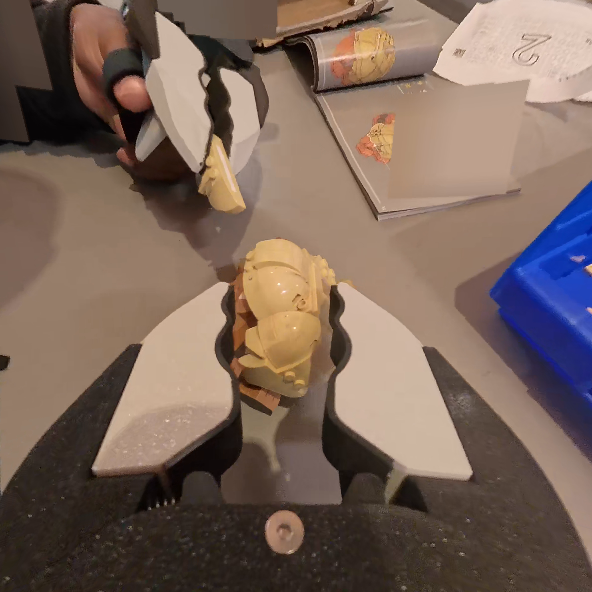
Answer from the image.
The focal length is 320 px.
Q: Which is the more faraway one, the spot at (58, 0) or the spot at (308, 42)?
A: the spot at (308, 42)
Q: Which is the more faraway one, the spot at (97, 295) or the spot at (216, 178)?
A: the spot at (97, 295)
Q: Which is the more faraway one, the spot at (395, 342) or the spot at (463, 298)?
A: the spot at (463, 298)
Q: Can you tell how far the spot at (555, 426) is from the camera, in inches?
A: 7.2 inches
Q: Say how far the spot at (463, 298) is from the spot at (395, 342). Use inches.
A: 6.1 inches
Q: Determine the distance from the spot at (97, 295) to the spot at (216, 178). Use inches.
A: 5.3 inches
